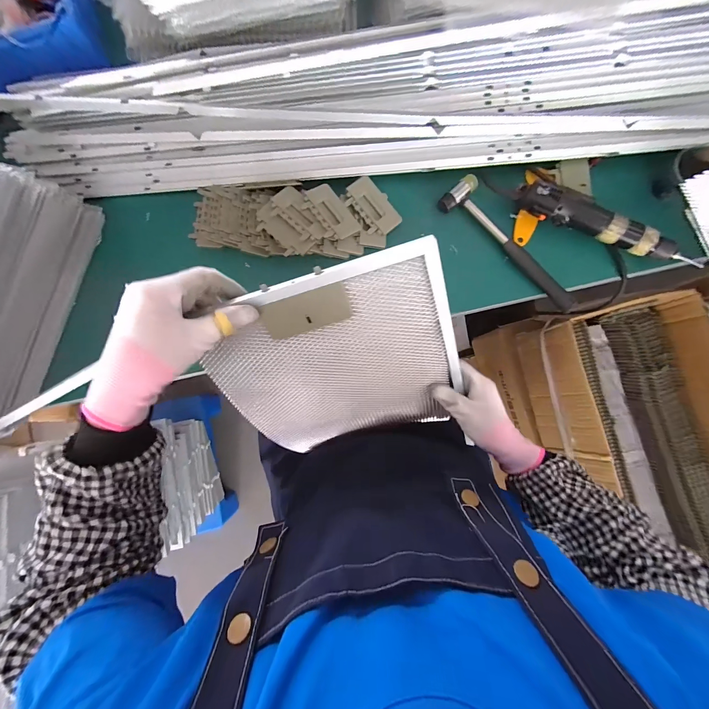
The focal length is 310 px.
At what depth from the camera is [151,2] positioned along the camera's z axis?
331mm

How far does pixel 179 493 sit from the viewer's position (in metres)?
0.78

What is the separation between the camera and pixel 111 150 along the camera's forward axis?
1.471 ft

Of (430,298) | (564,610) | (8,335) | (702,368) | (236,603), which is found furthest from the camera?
(702,368)

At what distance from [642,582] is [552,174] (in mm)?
522

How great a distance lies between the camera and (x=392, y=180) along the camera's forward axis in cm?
46.4

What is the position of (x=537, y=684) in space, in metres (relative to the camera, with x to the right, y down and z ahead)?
(0.093, 0.168, 0.155)

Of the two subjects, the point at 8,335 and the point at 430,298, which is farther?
the point at 8,335

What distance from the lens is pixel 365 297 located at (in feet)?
0.96

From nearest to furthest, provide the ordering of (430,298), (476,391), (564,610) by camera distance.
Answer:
(564,610) < (430,298) < (476,391)

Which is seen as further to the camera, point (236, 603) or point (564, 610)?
point (236, 603)

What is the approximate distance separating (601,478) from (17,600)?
30.15 inches

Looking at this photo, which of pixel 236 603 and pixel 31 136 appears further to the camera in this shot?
pixel 31 136

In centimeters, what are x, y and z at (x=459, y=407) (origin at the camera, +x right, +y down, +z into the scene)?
(13.0, 6.6, 37.7)

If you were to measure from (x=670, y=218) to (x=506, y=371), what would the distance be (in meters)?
0.39

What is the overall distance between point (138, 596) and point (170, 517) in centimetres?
60.1

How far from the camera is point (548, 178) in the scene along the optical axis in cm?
46.7

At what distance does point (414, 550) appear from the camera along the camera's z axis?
22.6 centimetres

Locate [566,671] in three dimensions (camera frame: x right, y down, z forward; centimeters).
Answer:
(11.2, 16.7, 16.1)

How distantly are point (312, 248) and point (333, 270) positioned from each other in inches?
7.86

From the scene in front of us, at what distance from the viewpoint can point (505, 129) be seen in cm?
44.1

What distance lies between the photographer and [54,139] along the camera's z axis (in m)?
0.45

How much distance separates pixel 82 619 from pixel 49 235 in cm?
46.8
